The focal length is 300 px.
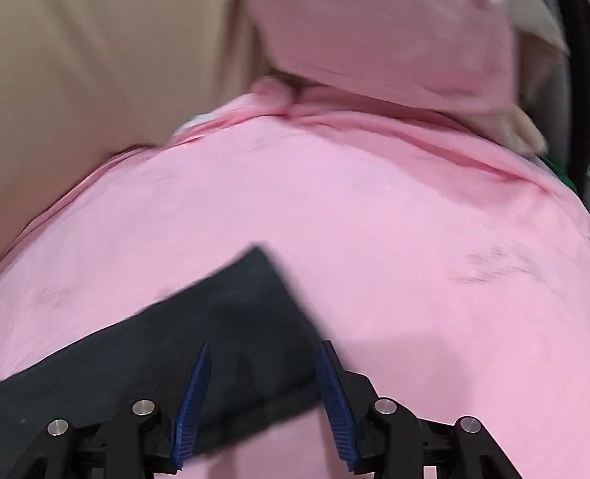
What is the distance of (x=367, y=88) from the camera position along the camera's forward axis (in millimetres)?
264

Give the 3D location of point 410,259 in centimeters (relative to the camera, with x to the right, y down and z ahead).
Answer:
(6.0, 0.9, 14.5)

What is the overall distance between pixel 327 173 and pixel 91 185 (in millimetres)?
330

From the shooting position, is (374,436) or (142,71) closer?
(374,436)

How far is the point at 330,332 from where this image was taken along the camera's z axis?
5.11 inches

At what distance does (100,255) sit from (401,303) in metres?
0.239

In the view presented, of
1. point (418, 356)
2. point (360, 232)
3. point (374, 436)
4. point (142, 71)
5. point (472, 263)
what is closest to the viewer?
point (374, 436)

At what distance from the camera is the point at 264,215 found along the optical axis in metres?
0.196

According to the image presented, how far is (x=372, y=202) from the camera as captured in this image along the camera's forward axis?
181 mm

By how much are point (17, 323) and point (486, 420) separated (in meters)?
0.377

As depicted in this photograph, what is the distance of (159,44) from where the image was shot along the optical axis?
1.012 ft

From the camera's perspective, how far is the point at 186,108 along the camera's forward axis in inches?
15.31

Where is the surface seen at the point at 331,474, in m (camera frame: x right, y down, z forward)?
(0.017, 0.088, 0.087)

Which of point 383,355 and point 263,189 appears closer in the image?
point 383,355

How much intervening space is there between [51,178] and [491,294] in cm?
55.1

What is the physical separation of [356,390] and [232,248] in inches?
4.90

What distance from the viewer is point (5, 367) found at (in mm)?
158

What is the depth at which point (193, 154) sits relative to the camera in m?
0.295

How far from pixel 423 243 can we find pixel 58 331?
266 millimetres

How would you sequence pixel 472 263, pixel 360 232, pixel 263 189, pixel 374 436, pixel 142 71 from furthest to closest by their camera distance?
pixel 142 71
pixel 263 189
pixel 360 232
pixel 472 263
pixel 374 436

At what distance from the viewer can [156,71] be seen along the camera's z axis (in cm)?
33.2

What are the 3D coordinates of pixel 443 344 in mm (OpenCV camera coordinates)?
(66, 42, 111)

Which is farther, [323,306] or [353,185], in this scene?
[353,185]
